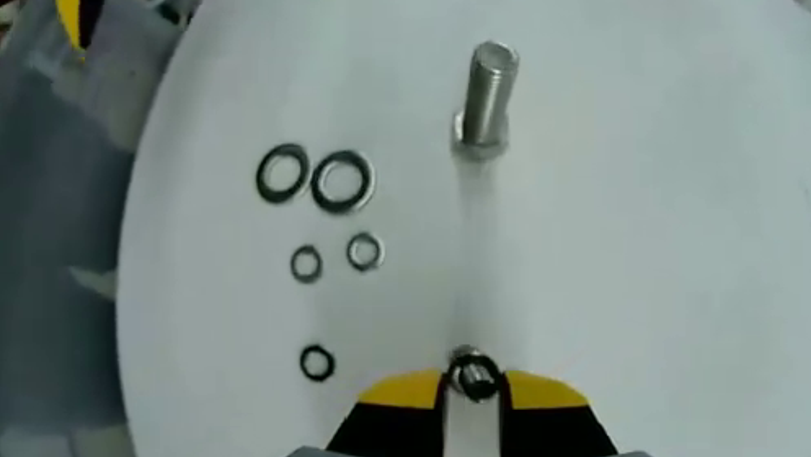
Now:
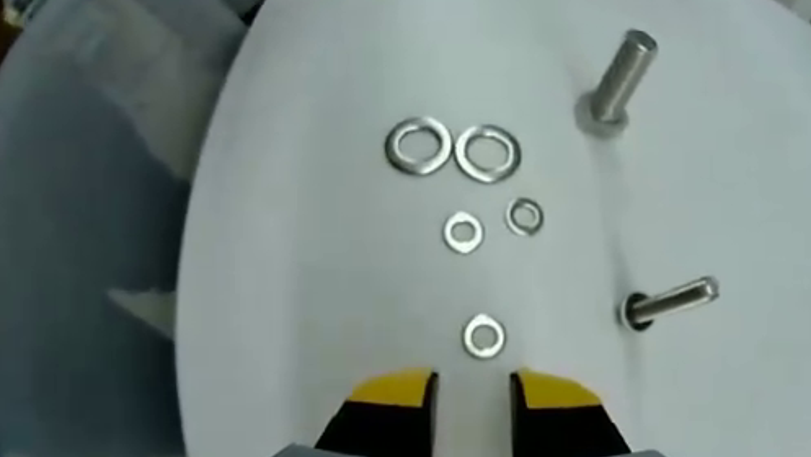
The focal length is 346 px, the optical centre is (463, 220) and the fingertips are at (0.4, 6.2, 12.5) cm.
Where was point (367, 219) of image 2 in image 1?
[236, 245]
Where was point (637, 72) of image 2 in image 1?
[499, 96]
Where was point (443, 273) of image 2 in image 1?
[287, 303]
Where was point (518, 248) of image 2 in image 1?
[353, 284]
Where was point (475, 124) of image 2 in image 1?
[335, 151]
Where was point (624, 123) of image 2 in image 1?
[502, 146]
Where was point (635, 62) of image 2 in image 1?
[492, 87]
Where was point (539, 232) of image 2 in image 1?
[375, 268]
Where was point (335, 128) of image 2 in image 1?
[223, 152]
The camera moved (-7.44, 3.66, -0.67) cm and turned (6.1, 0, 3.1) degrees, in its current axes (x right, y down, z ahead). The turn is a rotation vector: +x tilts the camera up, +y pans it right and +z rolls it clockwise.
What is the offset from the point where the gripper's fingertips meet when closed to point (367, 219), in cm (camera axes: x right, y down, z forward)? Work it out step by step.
Same point in image 1: (236, 245)
Lens distortion: too large to triangulate
Depth by eye ≈ 16.0 cm
Right of the camera = (x − centre x) × depth ÷ focal length = (367 − 463) × 16.0 ÷ 346 = -4.4 cm
Down from the camera = (y − centre y) × depth ÷ focal length = (219 − 220) × 16.0 ÷ 346 = 0.0 cm
From the fingertips = (right, down, depth) − fingertips = (-4.4, 0.0, 16.0) − (0.4, 6.2, 12.5) = (-4.8, -6.2, 3.5) cm
Would the fingertips close on that exact spot? no
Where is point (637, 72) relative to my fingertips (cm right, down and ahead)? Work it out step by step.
Same point in image 1: (499, 96)
Lens distortion: too large to triangulate
Depth by eye ≈ 14.4 cm
Right of the camera ≈ 8.6 cm
Down from the camera ≈ -7.3 cm
From the fingertips = (right, down, depth) − fingertips = (8.6, -7.3, 14.4) − (0.4, 6.2, 12.5) = (8.2, -13.5, 1.9) cm
Would the fingertips close on that exact spot? no
